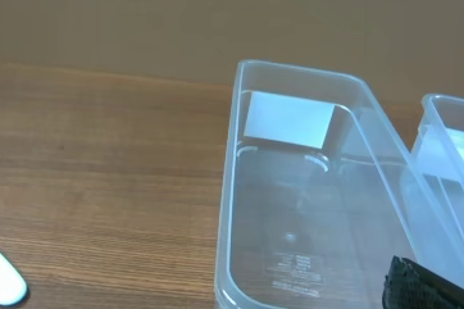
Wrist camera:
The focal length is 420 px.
### If something struck the white handle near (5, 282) on its right as seen in the photo, would the white handle move toward the middle or the edge of the frame?
the edge

### Does the right half of the photo contain more or less of the white handle than the left half?
less

